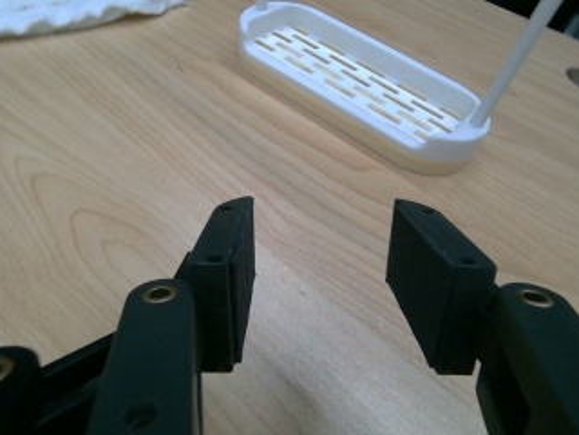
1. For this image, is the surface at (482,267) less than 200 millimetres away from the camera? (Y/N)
Y
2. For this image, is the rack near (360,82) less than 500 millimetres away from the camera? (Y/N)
Y
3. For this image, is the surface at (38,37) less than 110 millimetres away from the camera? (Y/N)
N
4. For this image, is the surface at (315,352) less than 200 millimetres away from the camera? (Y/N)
Y
